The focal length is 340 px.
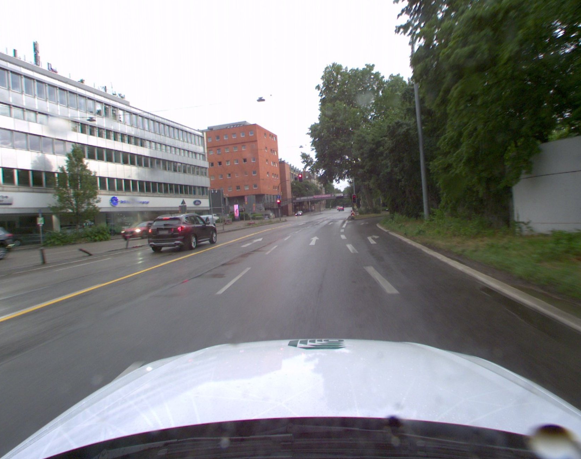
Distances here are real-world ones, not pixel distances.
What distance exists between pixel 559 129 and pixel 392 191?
19.7 m

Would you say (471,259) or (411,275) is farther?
(471,259)

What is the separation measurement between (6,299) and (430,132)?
21571 millimetres

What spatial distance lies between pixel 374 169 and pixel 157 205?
33.3m

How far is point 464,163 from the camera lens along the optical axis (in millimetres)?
12240

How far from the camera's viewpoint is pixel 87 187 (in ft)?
113

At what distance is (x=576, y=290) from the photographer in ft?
16.4

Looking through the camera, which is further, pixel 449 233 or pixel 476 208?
pixel 476 208

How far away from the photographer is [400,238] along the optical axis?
53.8 feet

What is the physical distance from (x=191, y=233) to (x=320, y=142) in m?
41.6

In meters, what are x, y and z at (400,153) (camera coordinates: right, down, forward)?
(8.10, -5.46, 24.13)

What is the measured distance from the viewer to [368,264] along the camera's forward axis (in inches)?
367

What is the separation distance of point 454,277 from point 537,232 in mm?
5859

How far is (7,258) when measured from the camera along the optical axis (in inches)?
692

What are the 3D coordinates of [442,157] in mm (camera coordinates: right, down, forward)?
(8839, -4143, 18993)

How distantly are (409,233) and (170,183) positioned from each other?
44.5m

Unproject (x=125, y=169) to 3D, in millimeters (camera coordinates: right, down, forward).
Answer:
(-20954, -7605, 44680)

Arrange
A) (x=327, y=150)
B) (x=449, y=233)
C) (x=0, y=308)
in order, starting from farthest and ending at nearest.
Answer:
(x=327, y=150)
(x=449, y=233)
(x=0, y=308)

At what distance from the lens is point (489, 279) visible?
6465 millimetres

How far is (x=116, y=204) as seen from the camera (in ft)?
141

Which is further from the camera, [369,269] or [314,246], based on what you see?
[314,246]

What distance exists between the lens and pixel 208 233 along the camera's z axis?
58.7ft

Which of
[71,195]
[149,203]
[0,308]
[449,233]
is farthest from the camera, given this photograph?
[149,203]
